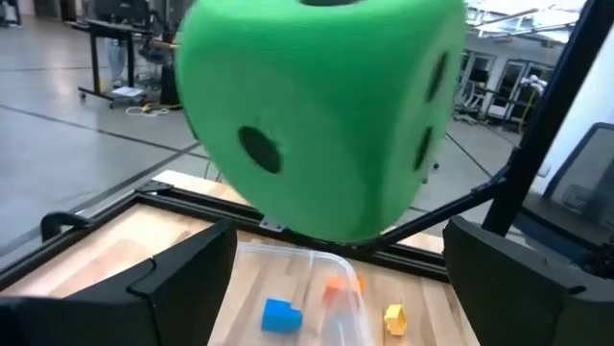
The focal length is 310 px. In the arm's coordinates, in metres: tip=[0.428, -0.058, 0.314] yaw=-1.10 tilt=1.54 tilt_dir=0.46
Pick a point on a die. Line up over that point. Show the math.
Die: at (321, 114)
Going straight down, the gripper lands: below the picture
Offset right in the picture ≈ -0.015 m
Offset up in the picture ≈ -0.015 m (as if seen from straight overhead; perspective puts the point's pixel above the landing spot)
Picture right, in the arm's axes = (cos(yaw), sin(yaw)) = (cos(-1.10), sin(-1.10)) = (0.454, -0.891)
Picture up, in the arm's axes = (-sin(yaw), cos(yaw)) = (0.891, 0.454)
Move = offset right × picture right + offset up × picture up = -0.015 × (0.454, -0.891) + (-0.015) × (0.891, 0.454) = (-0.020, 0.007) m
Goal = tip + move = (0.428, -0.058) + (-0.020, 0.007) = (0.408, -0.051) m
Distance to move = √((-0.020)² + 0.007²) = 0.021 m
Already lined up (within 0.02 m)? 0.021 ≥ 0.02, so no
